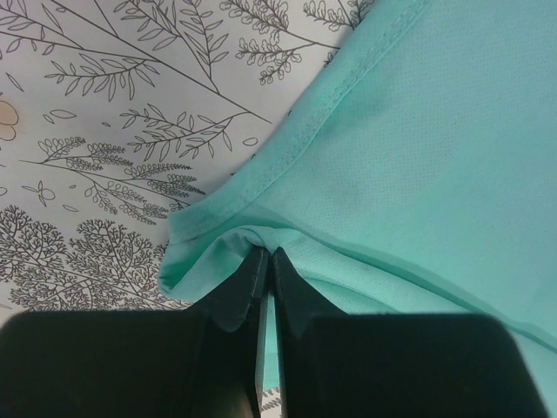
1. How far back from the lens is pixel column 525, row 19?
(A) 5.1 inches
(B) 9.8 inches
(A) 5.1 inches
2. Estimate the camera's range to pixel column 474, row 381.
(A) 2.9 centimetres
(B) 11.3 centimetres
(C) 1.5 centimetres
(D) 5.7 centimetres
(A) 2.9 centimetres
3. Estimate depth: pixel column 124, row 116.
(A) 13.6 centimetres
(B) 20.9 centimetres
(A) 13.6 centimetres
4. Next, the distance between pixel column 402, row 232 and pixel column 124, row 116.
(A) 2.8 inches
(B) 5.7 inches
(B) 5.7 inches
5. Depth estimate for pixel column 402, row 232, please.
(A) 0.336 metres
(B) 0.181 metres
(B) 0.181 metres
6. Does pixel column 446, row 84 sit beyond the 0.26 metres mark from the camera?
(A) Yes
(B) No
(B) No
